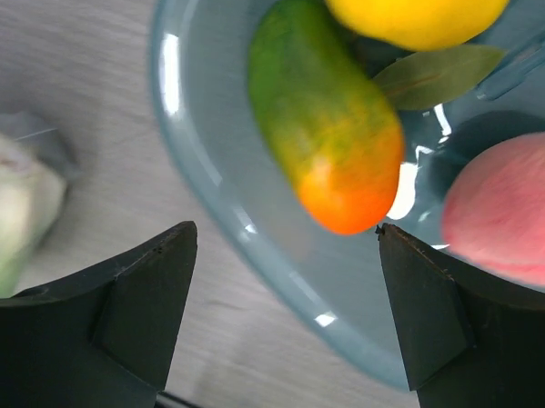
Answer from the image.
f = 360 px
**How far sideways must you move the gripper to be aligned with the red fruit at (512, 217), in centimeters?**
right by 9.9

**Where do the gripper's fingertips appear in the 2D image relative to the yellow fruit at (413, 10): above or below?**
below

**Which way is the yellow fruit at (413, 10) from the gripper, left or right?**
right

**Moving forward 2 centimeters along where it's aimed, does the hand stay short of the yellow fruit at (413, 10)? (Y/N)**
Y

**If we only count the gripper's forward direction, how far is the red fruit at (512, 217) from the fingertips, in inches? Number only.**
0.3

